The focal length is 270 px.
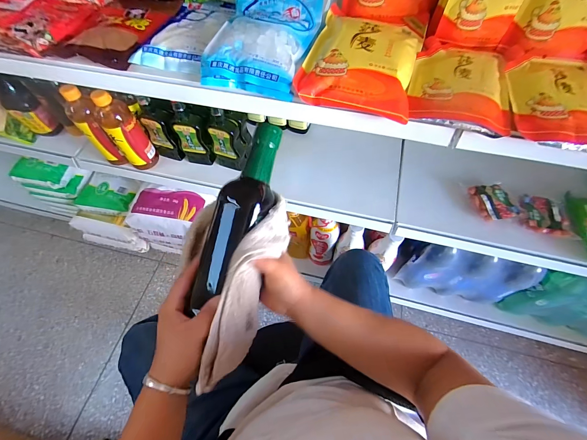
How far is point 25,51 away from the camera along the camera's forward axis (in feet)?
1.605

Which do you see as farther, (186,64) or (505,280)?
(505,280)

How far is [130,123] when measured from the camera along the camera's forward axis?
653 mm

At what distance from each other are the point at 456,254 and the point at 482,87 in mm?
483

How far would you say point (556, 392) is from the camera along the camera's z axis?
961 mm

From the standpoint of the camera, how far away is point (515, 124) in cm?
39.1

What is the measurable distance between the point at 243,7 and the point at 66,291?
1.217 meters

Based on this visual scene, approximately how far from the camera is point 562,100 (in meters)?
0.397

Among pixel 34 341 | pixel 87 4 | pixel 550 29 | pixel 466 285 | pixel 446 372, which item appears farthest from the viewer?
pixel 34 341

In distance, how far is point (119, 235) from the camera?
97.7 centimetres

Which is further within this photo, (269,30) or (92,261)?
(92,261)

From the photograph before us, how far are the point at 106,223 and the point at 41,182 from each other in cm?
26.1

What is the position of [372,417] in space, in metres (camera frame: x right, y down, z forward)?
(0.072, 0.179, 0.247)

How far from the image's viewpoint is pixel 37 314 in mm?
1048

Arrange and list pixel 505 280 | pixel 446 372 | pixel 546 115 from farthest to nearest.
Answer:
pixel 505 280 > pixel 546 115 > pixel 446 372

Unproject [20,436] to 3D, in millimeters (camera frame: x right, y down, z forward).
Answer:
(-862, 685, 862)

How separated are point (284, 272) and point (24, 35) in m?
0.661

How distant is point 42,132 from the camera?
82.0 centimetres

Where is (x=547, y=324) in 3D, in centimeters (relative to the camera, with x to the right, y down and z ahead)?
(85.4, 35.3, 91.8)

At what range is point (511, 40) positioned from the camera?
0.474 meters

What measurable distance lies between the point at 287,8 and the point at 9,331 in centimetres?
142.5

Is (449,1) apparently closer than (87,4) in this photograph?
Yes

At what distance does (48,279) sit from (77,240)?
7.07 inches
